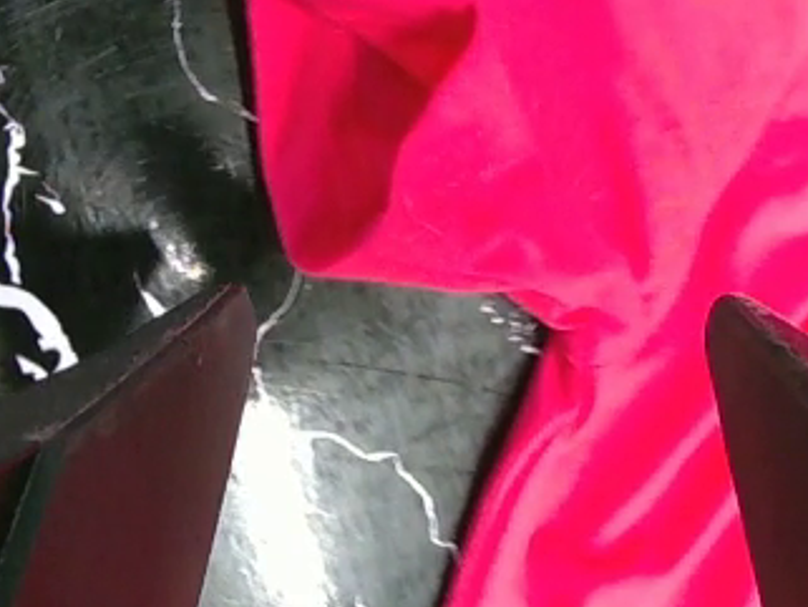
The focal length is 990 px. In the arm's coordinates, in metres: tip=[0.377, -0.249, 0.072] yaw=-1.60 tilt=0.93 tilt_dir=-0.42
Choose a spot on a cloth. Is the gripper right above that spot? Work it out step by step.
Cloth: pixel (615, 71)
Where the gripper would land: (376, 293)
Gap right in the image ≈ 0.060 m
Gap up in the image ≈ 0.047 m
Image right, in the arm's axes = (cos(yaw), sin(yaw)) = (cos(-1.60), sin(-1.60)) = (-0.029, -1.000)
Image up, in the arm's axes = (-sin(yaw), cos(yaw)) = (1.000, -0.029)
Move = gap right · image right + gap up · image up = 0.060 · (-0.029, -1.000) + 0.047 · (1.000, -0.029) = (0.045, -0.061) m
Goal = tip + move = (0.377, -0.249) + (0.045, -0.061) = (0.422, -0.310) m
Distance to move = √(0.045² + (-0.061)²) = 0.076 m
Lined up (within 0.02 m)? 0.076 ≥ 0.02, so no
